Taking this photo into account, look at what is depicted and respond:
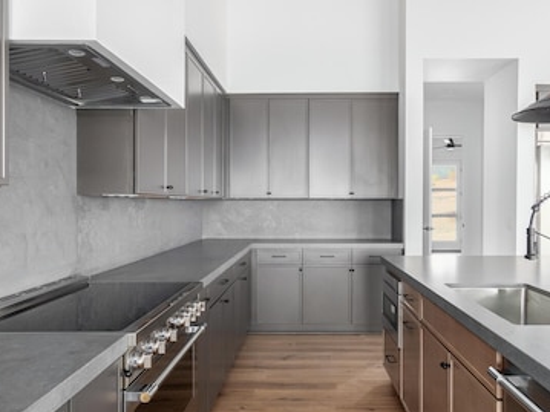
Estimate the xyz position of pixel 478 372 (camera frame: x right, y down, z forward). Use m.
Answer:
(0.68, 0.56, 1.46)

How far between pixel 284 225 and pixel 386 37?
231cm

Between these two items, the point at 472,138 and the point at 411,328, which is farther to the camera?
the point at 472,138

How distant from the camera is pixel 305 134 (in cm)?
474

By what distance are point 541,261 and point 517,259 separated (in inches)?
5.6

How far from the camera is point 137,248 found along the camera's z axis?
3063 mm

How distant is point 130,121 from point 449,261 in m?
2.04

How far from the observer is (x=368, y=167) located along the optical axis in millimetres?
4671

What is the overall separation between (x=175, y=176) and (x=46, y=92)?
96cm

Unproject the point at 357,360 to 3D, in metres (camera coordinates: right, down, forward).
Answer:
(0.69, 1.27, 3.65)

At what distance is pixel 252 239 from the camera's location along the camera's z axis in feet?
15.9

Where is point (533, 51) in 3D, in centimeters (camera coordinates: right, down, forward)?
(254, -152, 423)

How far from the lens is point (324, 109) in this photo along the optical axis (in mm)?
4712

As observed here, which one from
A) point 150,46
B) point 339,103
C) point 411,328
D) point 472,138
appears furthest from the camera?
point 472,138

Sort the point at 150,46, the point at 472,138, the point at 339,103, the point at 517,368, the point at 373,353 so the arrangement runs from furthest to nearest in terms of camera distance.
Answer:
the point at 472,138, the point at 339,103, the point at 373,353, the point at 150,46, the point at 517,368

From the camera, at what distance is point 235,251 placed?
364cm

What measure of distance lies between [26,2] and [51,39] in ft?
0.42

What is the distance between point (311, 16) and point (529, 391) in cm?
442

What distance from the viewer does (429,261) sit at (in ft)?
9.13

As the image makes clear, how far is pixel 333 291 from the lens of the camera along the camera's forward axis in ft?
14.6

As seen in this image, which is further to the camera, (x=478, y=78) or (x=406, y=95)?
(x=478, y=78)

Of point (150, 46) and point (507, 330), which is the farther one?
point (150, 46)

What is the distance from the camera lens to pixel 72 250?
2322 millimetres
